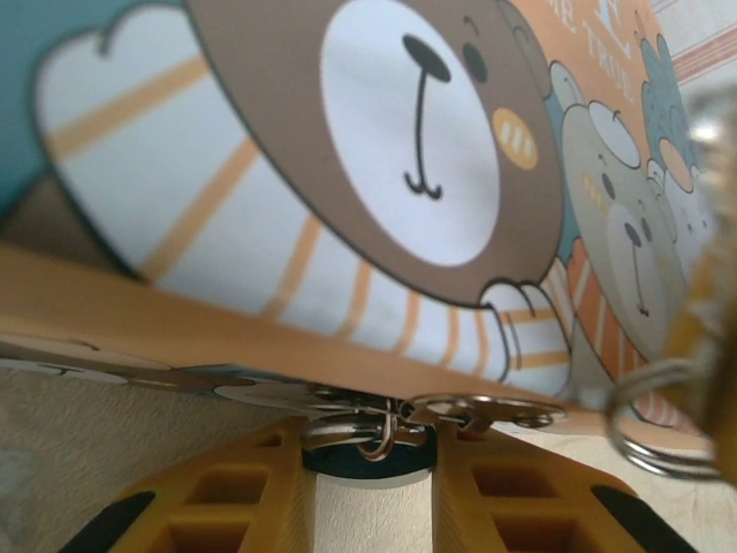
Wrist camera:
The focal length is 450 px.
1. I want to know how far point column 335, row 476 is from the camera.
About 80 mm from the camera.
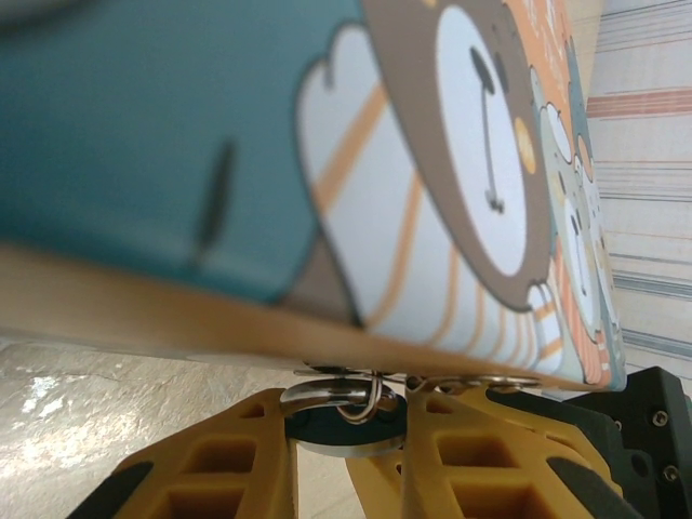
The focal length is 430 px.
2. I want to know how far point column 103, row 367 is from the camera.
About 116 mm from the camera.
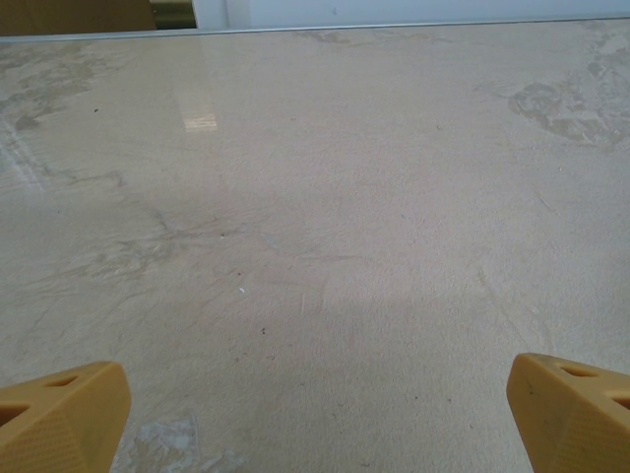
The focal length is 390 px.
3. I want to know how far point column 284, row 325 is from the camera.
About 178 mm from the camera.
